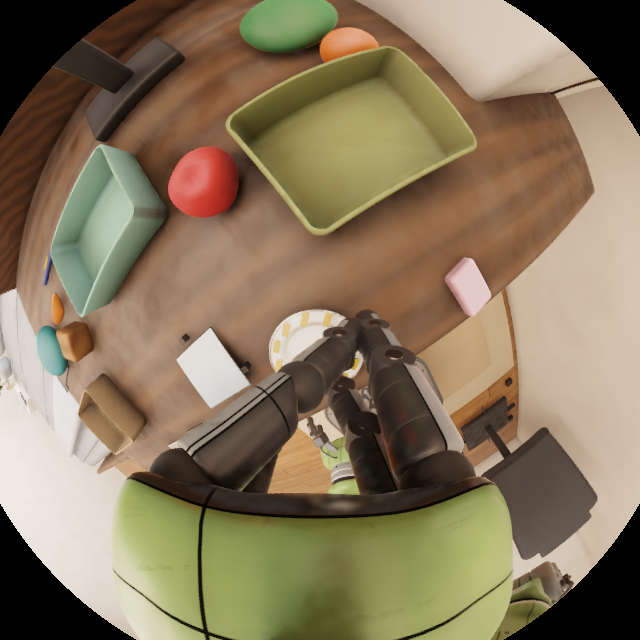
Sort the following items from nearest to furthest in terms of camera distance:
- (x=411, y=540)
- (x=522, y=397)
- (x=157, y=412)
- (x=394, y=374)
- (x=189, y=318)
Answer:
(x=411, y=540) < (x=394, y=374) < (x=189, y=318) < (x=157, y=412) < (x=522, y=397)

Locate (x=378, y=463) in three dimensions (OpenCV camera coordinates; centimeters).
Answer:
(2.3, 5.5, 7.1)

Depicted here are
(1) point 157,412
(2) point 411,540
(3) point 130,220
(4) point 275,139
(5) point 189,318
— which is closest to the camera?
(2) point 411,540

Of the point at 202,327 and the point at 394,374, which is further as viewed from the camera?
the point at 202,327

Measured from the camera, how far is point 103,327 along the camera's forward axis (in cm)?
17.2

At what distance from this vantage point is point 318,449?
4.309 ft

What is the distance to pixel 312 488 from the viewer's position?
1540 mm

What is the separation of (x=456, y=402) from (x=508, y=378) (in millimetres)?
487

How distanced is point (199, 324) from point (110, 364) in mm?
173

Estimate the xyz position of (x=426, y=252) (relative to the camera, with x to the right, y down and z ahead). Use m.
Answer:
(0.083, -0.053, 0.154)

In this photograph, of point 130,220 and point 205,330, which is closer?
point 130,220

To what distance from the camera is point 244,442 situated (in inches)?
1.76

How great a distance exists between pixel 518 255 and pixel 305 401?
0.236 meters

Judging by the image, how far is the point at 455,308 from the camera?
17.1 cm

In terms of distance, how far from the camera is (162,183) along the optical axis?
12.7 cm

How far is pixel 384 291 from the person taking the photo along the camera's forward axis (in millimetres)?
165

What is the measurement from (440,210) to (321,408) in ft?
0.677

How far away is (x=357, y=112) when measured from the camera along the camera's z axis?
0.111m

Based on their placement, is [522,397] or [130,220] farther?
[522,397]

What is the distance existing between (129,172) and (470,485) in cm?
23.6

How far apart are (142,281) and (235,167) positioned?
13.4cm

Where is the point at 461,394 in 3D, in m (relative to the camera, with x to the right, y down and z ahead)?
(0.898, 0.473, 1.158)

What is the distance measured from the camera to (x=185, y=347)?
181mm
